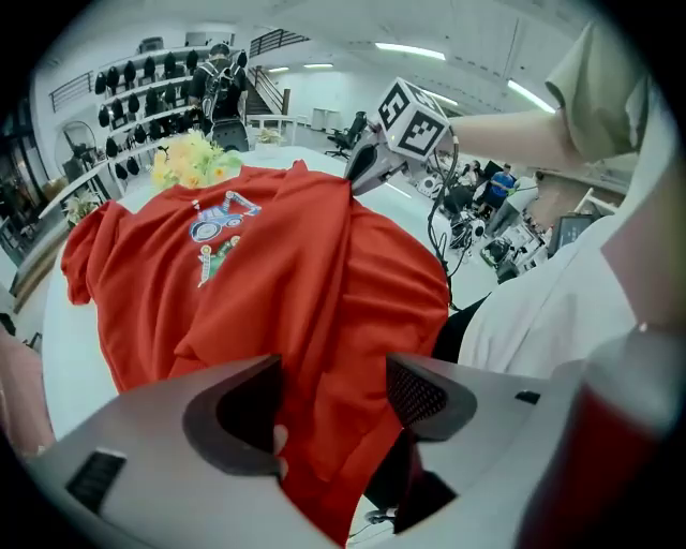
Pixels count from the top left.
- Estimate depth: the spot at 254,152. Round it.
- 37 cm.
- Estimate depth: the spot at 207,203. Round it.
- 19 cm.
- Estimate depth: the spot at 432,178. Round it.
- 285 cm.
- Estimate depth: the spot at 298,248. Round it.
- 17 cm.
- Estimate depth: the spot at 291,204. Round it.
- 20 cm.
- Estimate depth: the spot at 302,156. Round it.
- 44 cm.
